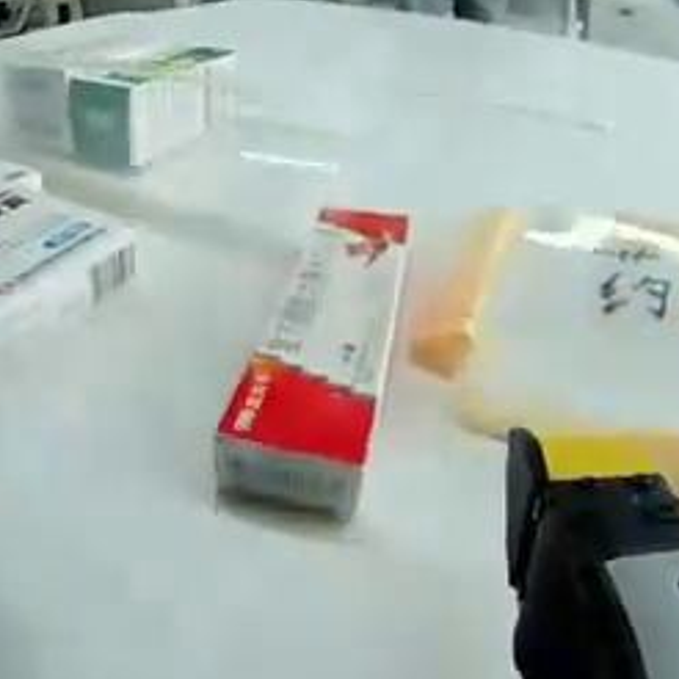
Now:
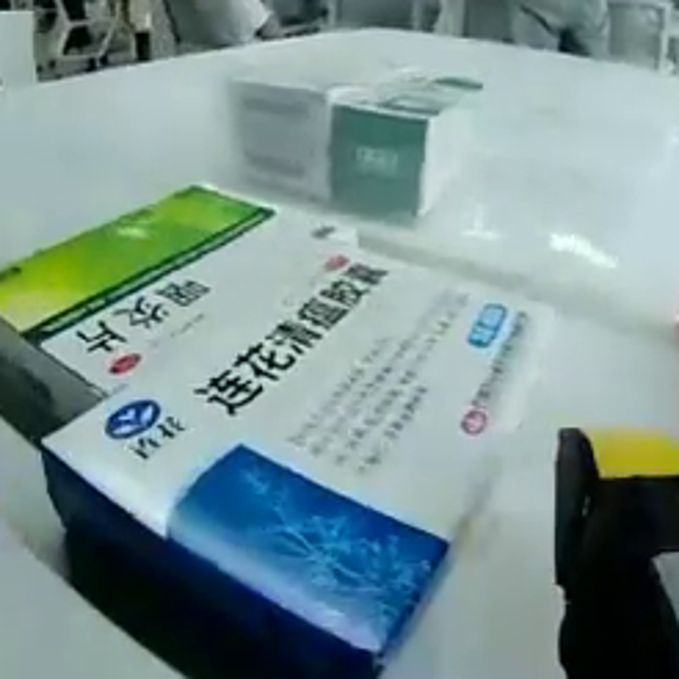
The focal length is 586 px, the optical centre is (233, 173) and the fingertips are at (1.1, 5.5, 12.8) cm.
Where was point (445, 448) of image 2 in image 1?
out of view
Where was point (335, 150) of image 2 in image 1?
[73, 115]
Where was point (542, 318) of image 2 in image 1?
[118, 234]
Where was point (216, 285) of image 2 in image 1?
out of view
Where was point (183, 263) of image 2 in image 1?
out of view
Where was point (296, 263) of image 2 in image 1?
out of view
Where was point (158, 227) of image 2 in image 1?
out of view
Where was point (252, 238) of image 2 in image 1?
out of view
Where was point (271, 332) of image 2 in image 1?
out of view
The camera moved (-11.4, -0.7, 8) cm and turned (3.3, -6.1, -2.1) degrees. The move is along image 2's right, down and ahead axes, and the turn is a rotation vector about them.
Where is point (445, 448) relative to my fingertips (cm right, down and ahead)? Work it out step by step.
Same point in image 1: out of view, so can't triangulate
Depth by eye ≈ 10.8 cm
Right of the camera ≈ 4.4 cm
Down from the camera ≈ 5.8 cm
Offset = (right, down, depth) − fingertips = (4.4, 5.8, 10.8) − (1.1, 5.5, 12.8) = (3.3, 0.3, -2.0) cm
Is that point where the fingertips would close? maybe
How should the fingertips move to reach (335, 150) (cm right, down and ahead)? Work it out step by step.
Same point in image 1: (73, 115)
Lens distortion: small
Corrected for the turn = (73, 115) rotated by (-3.3, 6.1, 2.1) degrees = (140, 145)
Parallax in x = 140 − 335 = -195 px
Pixels from centre = 140 − 233 = -93 px
Depth = (focal length × move right − pixels from centre × move ahead) / parallax = (586 × (-11.4) − (-93) × 8) / (-195) = (-6680.4 − (-744)) / (-195) = -5936.4 / (-195) = 30.4 cm
Right of the camera = (x − centre x) × depth / focal length = (335 − 233) × 30.4 / 586 = 5.3 cm
Down from the camera = (y − centre y) × depth / focal length = (150 − 173) × 30.4 / 586 = -1.2 cm
Offset = (right, down, depth) − fingertips = (5.3, -1.2, 30.4) − (1.1, 5.5, 12.8) = (4.2, -6.7, 17.6) cm
Is that point where the fingertips would close? no
